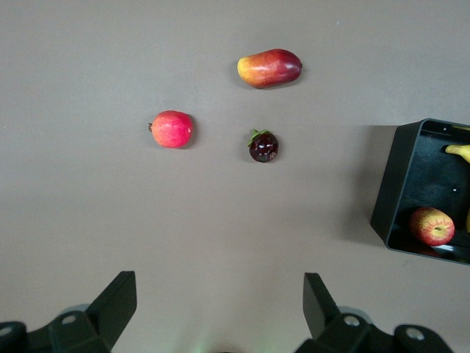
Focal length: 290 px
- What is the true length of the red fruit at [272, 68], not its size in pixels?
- It measures roughly 4.5 inches.
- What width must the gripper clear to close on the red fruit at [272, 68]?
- It's about 2.5 inches across.
